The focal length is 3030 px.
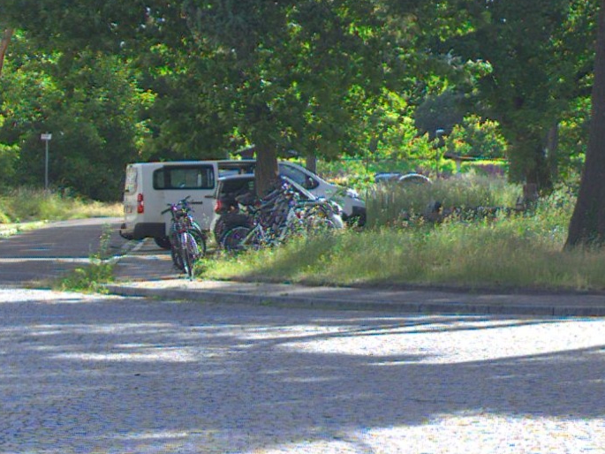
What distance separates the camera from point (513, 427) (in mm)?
17690

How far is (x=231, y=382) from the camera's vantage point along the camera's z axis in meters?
21.5

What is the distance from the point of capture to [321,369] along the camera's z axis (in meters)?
23.3

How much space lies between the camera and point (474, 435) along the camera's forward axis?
57.1 feet

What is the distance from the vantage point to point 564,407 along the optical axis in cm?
1936

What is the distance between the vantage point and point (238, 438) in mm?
17064

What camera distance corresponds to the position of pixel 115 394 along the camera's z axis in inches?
805

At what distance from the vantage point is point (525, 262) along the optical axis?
37667 mm
